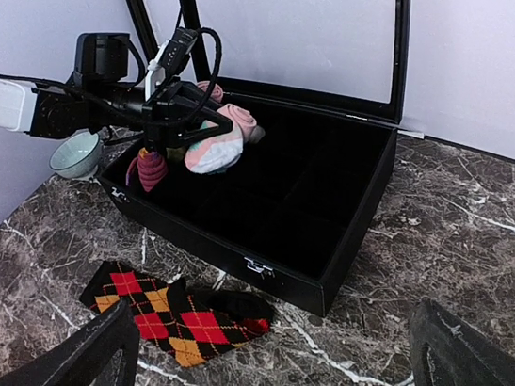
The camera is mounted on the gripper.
- How far forward is the sock @ (197,327), measured from the fingertips along where the gripper points (m)? Format: JSON
- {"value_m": 0.127}
- Left or right: where is the sock @ (197,327) relative to the jaws? Format: JSON
- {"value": "left"}
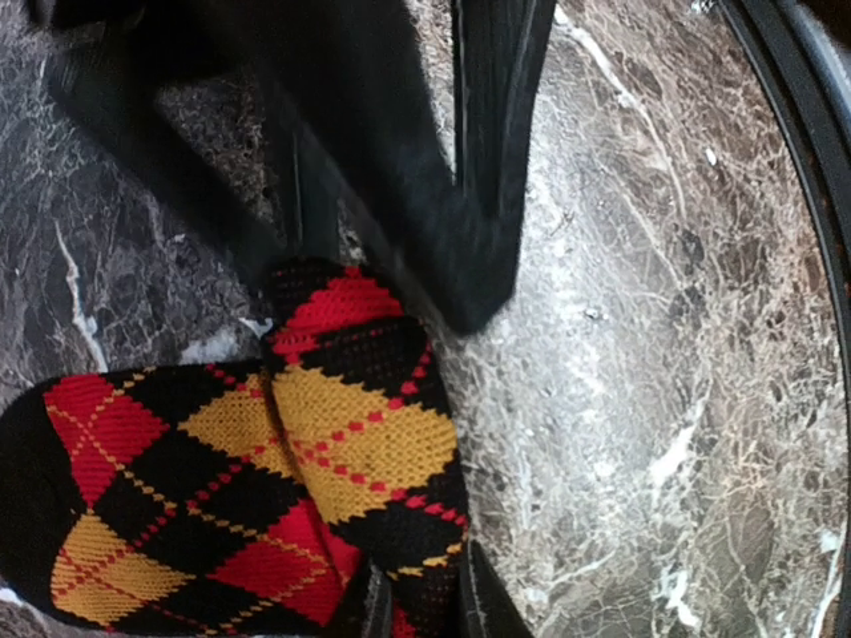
- How far forward is the sock, measured from the fingertips along where the gripper points (m)? Format: JSON
- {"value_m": 0.007}
- Left or right: where is the sock relative to the jaws? Format: JSON
- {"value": "left"}
